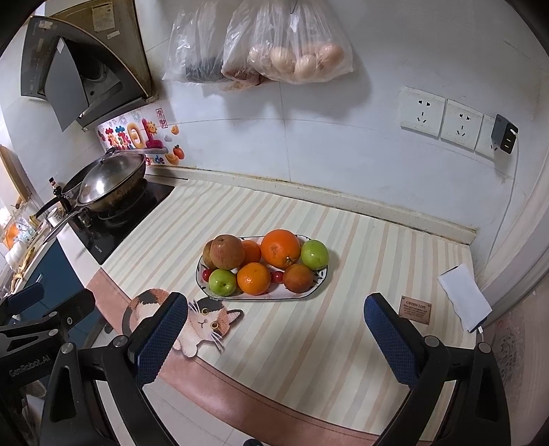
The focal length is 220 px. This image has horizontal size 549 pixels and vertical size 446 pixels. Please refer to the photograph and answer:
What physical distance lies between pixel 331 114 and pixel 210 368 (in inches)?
22.02

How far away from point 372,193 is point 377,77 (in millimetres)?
287

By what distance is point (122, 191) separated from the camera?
1.910 ft

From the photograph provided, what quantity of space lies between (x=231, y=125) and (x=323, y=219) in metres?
0.359

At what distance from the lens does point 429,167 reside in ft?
1.256

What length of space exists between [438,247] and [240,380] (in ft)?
1.761

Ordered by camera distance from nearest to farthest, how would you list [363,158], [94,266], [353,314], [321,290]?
[353,314]
[321,290]
[363,158]
[94,266]

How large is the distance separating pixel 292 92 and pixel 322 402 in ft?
1.971

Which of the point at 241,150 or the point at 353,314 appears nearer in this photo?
the point at 353,314

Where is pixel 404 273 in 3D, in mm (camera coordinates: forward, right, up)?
(407, 283, -107)

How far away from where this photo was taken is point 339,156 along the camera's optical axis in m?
0.486

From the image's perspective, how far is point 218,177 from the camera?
71.6cm

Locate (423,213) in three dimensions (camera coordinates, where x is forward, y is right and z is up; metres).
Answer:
(0.462, 0.379, 0.029)

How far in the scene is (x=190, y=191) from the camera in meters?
0.732

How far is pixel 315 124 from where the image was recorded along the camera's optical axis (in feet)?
1.494

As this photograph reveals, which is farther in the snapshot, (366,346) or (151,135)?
(151,135)

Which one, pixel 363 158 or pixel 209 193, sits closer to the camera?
pixel 363 158

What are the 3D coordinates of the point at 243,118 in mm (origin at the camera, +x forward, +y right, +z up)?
(525, -81, 275)

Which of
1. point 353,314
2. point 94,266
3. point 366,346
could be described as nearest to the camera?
point 366,346

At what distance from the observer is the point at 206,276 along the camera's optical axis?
0.427m

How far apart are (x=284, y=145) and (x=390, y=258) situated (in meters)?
0.376

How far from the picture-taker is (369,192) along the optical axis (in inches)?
20.07

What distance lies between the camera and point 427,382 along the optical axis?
1.71 inches
